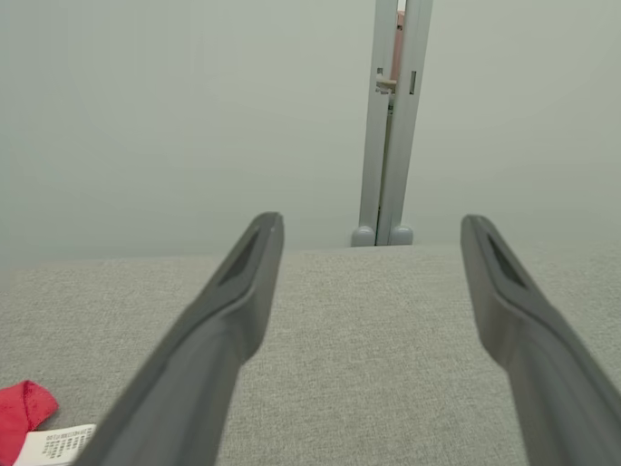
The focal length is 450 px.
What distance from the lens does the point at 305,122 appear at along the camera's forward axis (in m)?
0.668

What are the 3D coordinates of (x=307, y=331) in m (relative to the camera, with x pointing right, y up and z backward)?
(-0.001, -0.070, -0.326)

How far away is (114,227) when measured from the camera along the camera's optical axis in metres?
0.723

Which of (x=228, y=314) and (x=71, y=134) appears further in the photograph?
(x=71, y=134)

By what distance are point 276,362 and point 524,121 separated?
2.014ft

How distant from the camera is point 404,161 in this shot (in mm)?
716

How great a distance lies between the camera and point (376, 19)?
0.605 metres

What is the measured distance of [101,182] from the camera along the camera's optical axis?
0.686 m

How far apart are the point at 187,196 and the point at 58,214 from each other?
0.191 m

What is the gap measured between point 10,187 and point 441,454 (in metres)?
0.694

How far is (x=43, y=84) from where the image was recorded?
0.612 meters

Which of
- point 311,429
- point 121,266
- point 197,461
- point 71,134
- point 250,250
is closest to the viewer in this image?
point 197,461

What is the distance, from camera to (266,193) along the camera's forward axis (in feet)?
2.361

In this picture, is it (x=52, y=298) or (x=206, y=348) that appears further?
(x=52, y=298)

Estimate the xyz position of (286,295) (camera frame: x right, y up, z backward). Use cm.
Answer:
(-1.8, -5.0, -36.8)

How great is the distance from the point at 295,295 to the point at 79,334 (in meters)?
0.155

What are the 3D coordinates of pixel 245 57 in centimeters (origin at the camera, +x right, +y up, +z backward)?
(-9.1, 24.6, -61.5)

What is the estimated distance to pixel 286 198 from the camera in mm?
726

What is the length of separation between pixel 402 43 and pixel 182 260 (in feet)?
1.454

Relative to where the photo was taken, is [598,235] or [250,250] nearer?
[250,250]

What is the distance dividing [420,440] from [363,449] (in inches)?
1.28

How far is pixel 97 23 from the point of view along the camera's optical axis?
581 mm

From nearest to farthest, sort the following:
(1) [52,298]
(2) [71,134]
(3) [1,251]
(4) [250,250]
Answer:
(4) [250,250], (1) [52,298], (2) [71,134], (3) [1,251]
